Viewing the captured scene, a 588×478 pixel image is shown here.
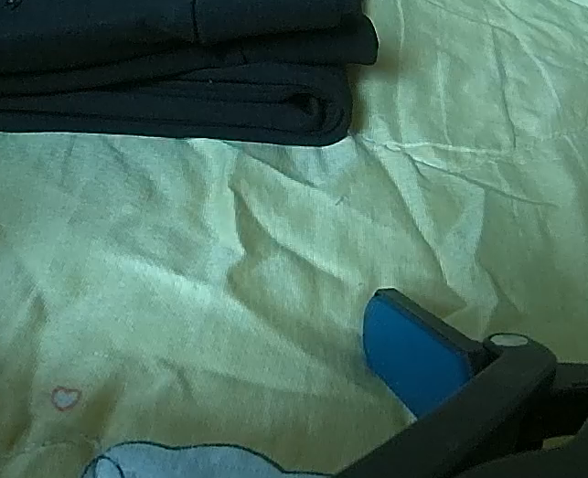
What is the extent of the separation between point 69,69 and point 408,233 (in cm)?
10.3

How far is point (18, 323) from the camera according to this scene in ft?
0.458

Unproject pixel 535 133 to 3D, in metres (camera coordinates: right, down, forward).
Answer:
(0.082, -0.032, 0.218)

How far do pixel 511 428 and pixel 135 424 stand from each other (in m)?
0.075

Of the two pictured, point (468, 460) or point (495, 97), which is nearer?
point (468, 460)

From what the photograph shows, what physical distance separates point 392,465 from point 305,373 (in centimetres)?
7.5

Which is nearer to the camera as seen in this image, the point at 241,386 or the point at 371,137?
the point at 241,386

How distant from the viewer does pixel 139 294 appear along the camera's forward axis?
0.493ft

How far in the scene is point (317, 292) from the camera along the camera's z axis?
0.160 m

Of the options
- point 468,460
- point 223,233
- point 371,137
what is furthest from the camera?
point 371,137

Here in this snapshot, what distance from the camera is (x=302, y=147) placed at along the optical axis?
0.640 feet

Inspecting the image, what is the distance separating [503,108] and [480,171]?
3.8cm

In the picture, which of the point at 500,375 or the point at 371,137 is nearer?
the point at 500,375

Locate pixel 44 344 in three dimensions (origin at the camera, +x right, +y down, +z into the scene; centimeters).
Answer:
(-5.2, 2.3, 13.7)

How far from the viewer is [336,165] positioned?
0.193 metres

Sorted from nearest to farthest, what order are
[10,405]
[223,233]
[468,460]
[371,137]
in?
[468,460], [10,405], [223,233], [371,137]

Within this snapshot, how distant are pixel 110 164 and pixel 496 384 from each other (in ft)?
0.412

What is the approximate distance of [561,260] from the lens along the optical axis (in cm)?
17.8

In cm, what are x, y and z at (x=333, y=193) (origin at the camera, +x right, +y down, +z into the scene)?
(1.1, -1.2, 18.4)

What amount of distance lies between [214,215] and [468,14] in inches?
6.51

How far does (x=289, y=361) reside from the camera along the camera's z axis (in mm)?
145

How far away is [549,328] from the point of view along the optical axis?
0.162 m

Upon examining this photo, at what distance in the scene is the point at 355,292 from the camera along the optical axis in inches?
6.40
